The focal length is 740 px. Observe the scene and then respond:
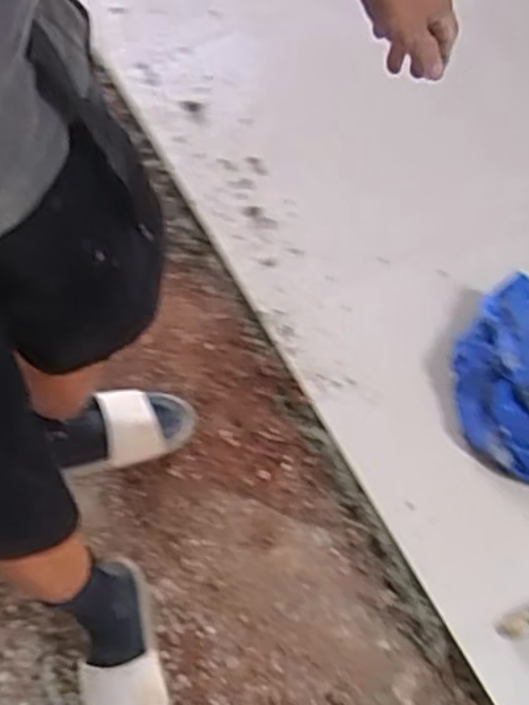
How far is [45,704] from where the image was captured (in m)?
0.99

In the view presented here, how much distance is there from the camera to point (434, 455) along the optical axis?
112.7 cm

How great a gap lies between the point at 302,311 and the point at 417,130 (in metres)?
0.61

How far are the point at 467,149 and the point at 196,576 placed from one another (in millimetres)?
1092

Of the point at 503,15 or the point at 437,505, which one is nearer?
the point at 437,505

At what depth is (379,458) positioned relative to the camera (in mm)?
1127

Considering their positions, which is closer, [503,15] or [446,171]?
[446,171]

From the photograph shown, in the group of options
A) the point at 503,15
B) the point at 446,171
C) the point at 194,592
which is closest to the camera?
the point at 194,592

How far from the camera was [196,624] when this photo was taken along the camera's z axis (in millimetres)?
1040

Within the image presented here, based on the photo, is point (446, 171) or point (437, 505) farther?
point (446, 171)

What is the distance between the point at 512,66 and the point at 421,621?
132.5 centimetres

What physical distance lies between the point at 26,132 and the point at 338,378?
0.74 meters

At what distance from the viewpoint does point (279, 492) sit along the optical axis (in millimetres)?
1146

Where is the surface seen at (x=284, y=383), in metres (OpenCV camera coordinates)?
(0.037, 0.060, 1.213)

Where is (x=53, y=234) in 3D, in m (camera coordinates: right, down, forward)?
(-0.170, -0.088, 0.655)

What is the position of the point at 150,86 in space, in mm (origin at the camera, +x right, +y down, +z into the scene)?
(-198, -464, 1484)

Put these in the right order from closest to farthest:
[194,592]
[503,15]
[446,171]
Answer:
[194,592] → [446,171] → [503,15]

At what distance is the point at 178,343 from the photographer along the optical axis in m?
1.26

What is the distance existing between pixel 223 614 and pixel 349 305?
53.2 centimetres

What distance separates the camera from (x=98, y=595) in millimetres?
916

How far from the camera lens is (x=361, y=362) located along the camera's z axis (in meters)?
1.20

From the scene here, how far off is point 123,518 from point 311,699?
391mm

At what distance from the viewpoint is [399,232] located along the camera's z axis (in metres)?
1.39
